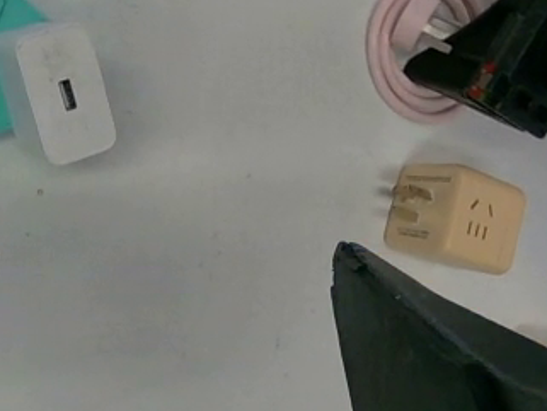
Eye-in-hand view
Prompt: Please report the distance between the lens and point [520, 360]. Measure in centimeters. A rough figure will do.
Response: Approx. 9 cm.

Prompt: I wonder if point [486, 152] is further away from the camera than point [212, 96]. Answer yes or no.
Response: Yes.

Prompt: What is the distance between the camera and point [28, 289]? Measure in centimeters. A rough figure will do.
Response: Approx. 34 cm.

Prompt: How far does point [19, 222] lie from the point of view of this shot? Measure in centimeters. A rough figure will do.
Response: Approx. 33 cm.

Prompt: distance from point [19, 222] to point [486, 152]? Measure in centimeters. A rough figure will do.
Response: Approx. 33 cm.

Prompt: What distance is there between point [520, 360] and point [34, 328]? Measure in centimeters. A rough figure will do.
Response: Approx. 30 cm.

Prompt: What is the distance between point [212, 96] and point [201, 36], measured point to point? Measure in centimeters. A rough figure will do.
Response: Approx. 3 cm.

